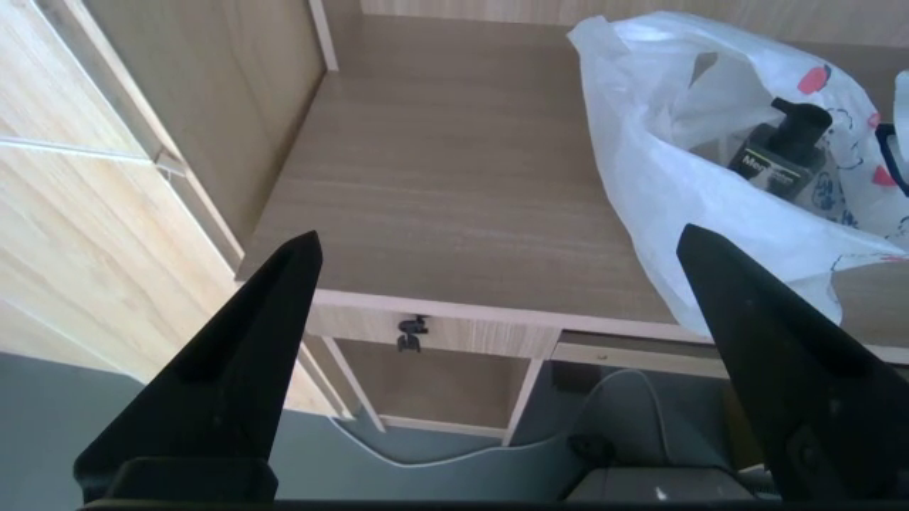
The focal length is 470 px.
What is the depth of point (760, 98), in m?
0.454
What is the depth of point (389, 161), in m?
0.529
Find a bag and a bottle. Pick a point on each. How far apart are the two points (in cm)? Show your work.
Bag: at (645, 148), depth ≈ 32.4 cm
Bottle: at (781, 158), depth ≈ 40.4 cm
Gap across the image ≈ 15.1 cm
Depth gap = 40.4 − 32.4 = 8.0 cm
Distance = √(gap across the image² + depth gap²) = √(15.1² + 8.0²) = 17.1 cm
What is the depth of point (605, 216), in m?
0.491
